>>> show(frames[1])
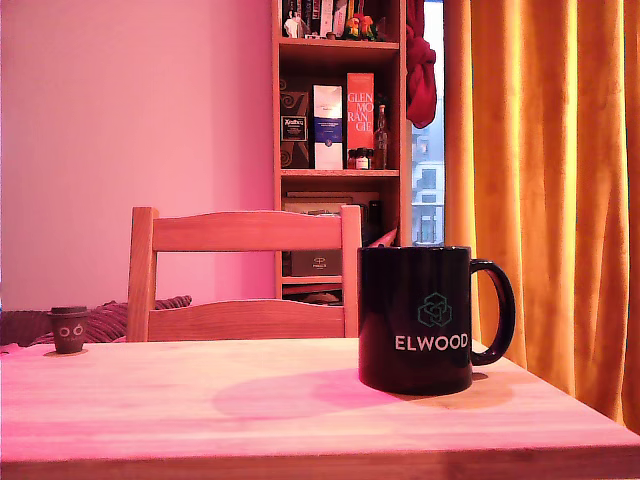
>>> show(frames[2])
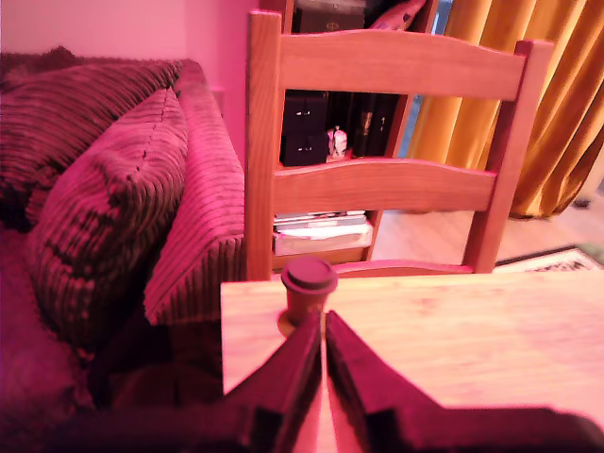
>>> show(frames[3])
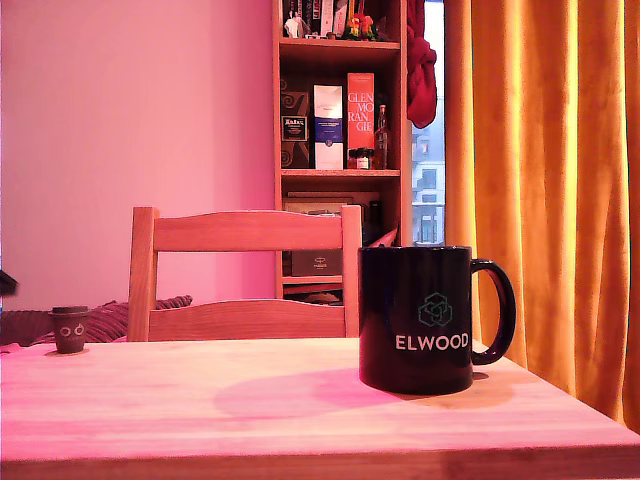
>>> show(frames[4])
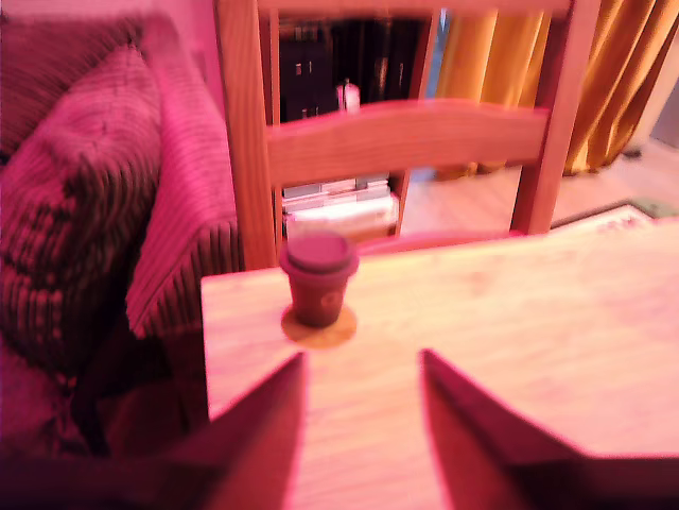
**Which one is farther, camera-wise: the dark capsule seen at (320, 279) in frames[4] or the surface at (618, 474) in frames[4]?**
The dark capsule seen at (320, 279) in frames[4], by depth.

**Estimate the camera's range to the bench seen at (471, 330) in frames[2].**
Close to 30.7 cm.

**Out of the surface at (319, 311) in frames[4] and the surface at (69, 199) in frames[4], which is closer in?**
The surface at (319, 311) in frames[4] is closer.

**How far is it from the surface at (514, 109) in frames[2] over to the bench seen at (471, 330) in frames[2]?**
Around 30.9 cm.

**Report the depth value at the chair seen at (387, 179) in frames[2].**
Somewhere near 50.5 cm.

